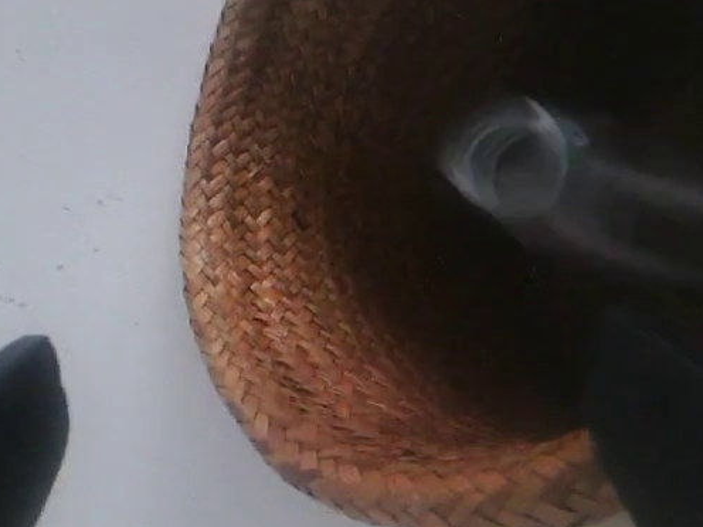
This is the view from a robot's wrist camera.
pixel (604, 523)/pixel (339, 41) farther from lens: pixel (604, 523)
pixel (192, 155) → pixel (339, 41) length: 3 inches
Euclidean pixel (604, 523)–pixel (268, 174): 10 inches
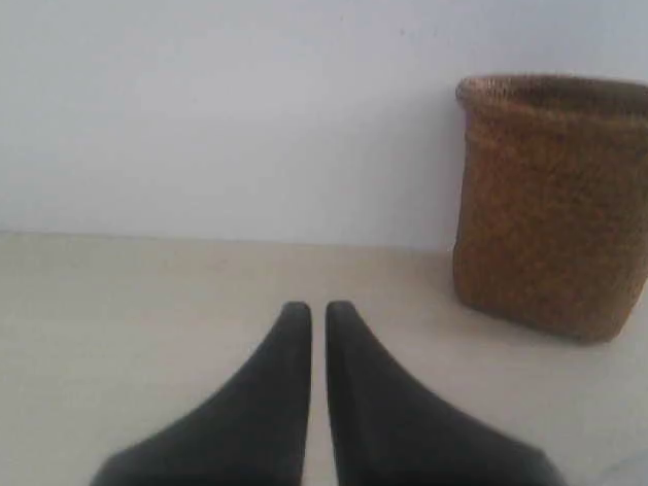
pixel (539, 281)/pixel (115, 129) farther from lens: pixel (115, 129)
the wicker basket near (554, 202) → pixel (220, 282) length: 14 inches
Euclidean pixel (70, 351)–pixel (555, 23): 24 inches
